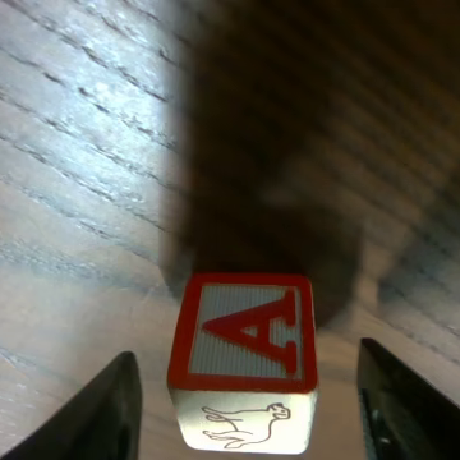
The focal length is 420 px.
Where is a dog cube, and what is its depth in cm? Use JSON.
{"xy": [242, 378], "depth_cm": 7.9}
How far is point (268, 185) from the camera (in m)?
0.08
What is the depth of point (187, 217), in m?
0.09
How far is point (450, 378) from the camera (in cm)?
12.6
